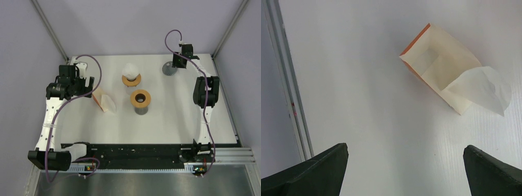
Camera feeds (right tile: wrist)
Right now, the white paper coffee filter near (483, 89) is 18.5 cm from the gripper tips.
